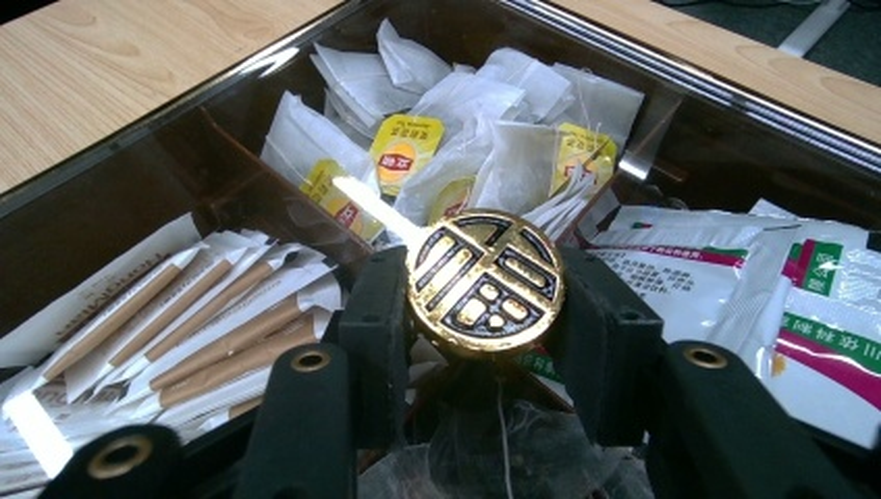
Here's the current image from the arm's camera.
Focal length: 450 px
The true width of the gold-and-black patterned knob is 3.0 centimetres.
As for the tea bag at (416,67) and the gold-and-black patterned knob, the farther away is the tea bag.
